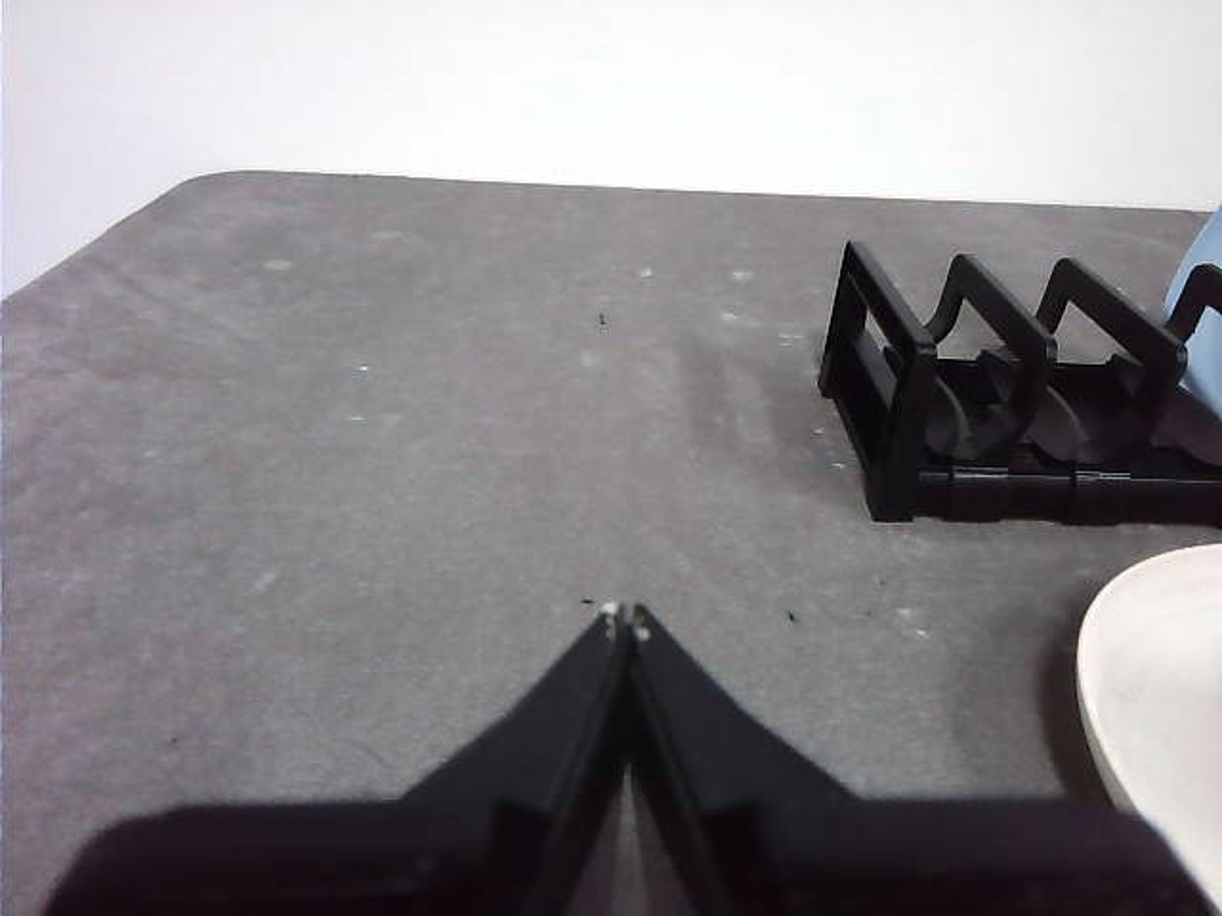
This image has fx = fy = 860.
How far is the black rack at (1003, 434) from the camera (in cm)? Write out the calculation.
Actual span ≈ 15.8 cm
Opposite edges: (819, 380), (1178, 387)
Apparent span = sqrt((1178 - 819)^2 + (387 - 380)^2) = 359 px
Distance = focal length * actual span / apparent span = 860 * 15.8 / 359 = 37.8 cm
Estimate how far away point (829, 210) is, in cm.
71.0
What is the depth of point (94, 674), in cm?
26.8
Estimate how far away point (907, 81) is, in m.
0.707
